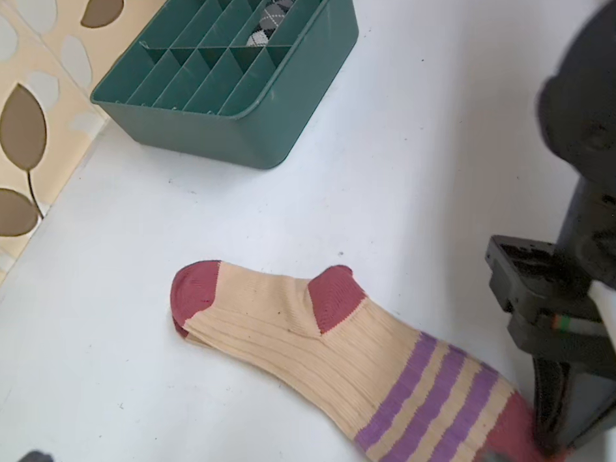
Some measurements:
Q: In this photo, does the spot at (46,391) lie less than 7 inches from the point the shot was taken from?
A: No.
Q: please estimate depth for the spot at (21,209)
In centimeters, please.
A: The camera is 61.3 centimeters from the spot at (21,209).
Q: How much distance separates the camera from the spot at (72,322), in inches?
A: I'd estimate 18.5 inches.
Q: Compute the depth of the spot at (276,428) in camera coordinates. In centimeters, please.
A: Somewhere near 32.5 centimeters.
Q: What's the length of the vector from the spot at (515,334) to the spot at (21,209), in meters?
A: Straight line: 0.663 meters.
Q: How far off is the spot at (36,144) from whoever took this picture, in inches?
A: It's about 24.7 inches away.
